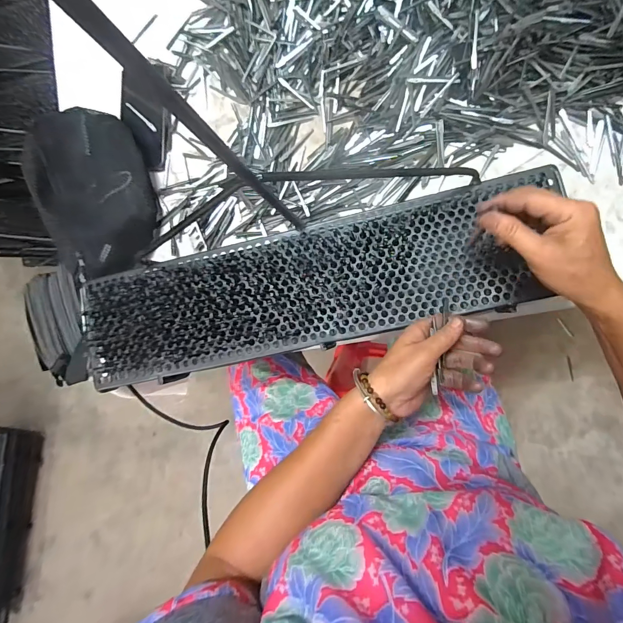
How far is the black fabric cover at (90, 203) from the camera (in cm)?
49.3
